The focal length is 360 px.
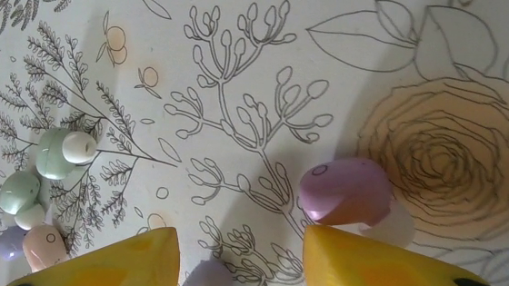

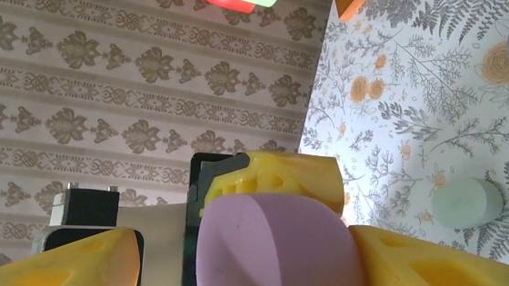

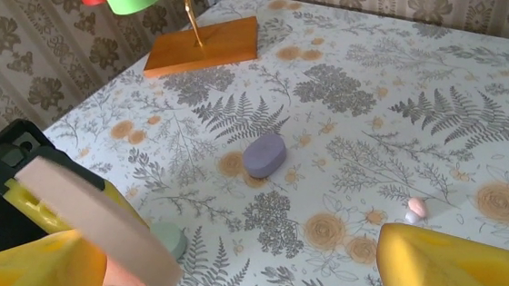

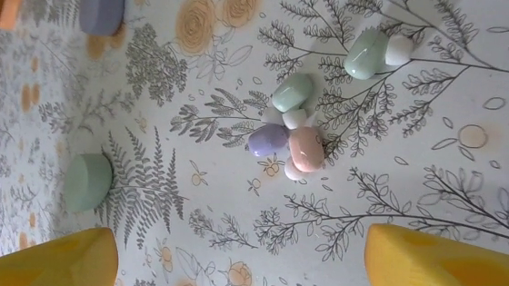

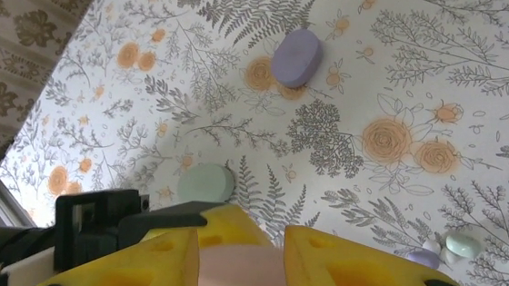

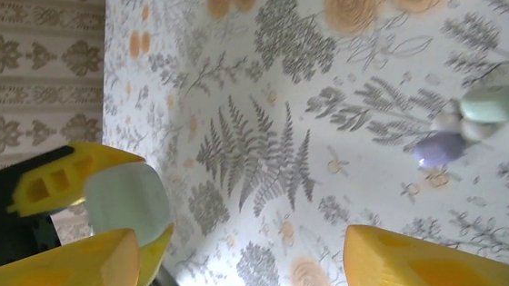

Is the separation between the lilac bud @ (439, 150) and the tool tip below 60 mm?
No.
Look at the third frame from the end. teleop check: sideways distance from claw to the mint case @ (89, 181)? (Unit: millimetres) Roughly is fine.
Measured sideways from the fingers, the position of the mint case @ (89, 181) is 123 mm to the left.
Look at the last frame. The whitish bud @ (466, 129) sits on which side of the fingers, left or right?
Aligning the TCP with the whitish bud @ (466, 129) requires a shift to the right.
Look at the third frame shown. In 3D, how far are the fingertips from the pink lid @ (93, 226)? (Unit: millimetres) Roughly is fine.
The pink lid @ (93, 226) is located 37 mm from the end effector's fingertips.
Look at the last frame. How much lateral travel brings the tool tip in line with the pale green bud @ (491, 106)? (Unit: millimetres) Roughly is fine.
Taken left-right from the claw, the pale green bud @ (491, 106) is located 104 mm to the right.
